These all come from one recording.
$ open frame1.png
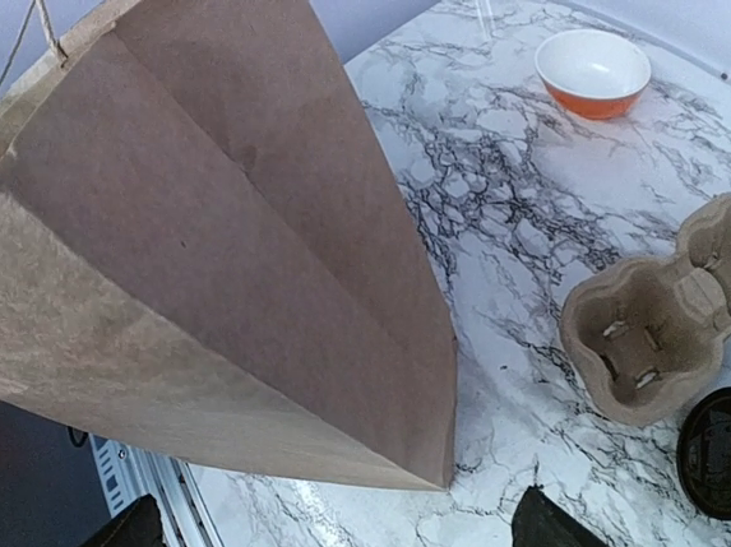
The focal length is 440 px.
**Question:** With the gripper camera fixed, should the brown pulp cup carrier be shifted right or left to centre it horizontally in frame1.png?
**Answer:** left

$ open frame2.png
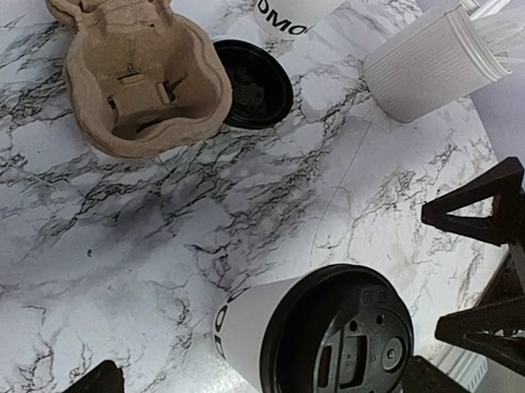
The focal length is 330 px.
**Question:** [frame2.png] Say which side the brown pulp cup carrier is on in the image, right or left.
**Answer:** left

